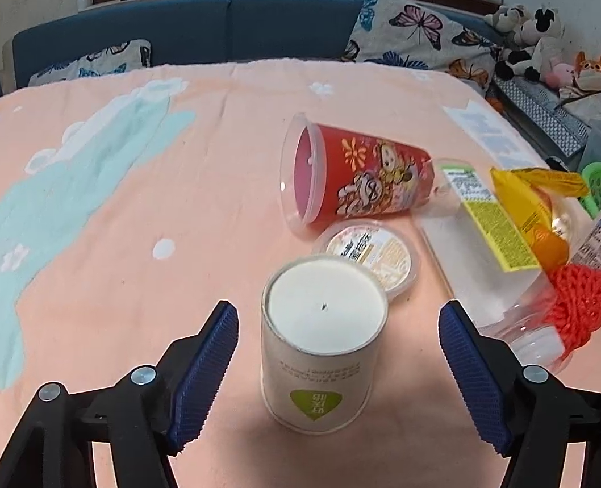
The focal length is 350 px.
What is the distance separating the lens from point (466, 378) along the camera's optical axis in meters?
0.084

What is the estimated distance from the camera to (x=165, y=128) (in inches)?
15.30

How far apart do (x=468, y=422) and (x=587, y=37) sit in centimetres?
145.3

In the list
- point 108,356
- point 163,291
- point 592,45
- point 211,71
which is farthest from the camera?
point 592,45

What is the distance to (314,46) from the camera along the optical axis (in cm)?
114.3

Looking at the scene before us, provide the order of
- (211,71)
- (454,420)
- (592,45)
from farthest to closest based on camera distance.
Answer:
(592,45) → (211,71) → (454,420)

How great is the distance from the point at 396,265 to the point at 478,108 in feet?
1.396

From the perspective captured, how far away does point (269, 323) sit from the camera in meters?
0.138

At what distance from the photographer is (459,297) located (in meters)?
0.241

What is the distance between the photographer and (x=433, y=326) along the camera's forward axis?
0.225 m

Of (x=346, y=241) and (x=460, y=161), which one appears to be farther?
(x=460, y=161)

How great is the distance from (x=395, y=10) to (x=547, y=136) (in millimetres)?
700

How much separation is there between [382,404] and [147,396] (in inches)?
6.16

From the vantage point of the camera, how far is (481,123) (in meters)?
0.451

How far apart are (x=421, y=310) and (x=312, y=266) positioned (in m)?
0.116

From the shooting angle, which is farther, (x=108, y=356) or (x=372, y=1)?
(x=372, y=1)

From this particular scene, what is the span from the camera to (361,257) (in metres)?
0.229

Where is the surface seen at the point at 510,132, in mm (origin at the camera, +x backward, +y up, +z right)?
(-441, 165, 317)

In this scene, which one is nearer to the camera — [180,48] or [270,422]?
[270,422]

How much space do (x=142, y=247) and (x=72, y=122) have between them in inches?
11.92

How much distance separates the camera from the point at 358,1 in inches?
41.00

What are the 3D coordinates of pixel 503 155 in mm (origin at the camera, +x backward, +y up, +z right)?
(-391, 112, 264)

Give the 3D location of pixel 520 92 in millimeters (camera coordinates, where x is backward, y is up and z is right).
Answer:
(-1056, 572, 835)
